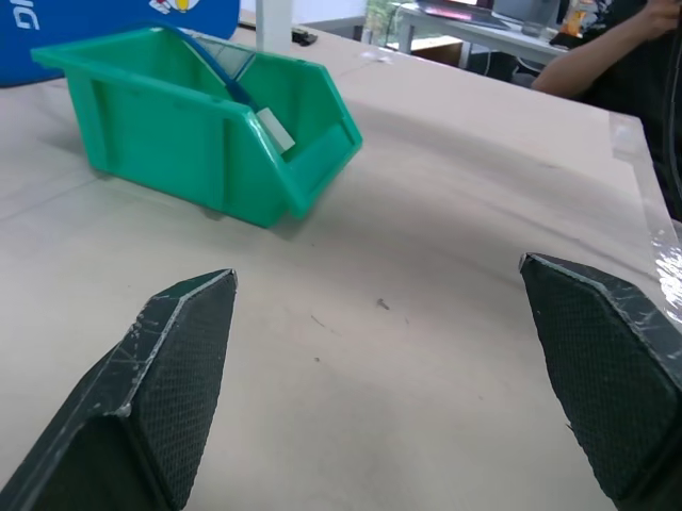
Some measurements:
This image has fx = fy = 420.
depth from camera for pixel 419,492 14.5cm
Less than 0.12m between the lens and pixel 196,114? nope
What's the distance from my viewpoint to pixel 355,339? 20.0cm
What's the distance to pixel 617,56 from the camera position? 84.0cm
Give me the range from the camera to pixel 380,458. 15.4cm
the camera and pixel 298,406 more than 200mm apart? nope
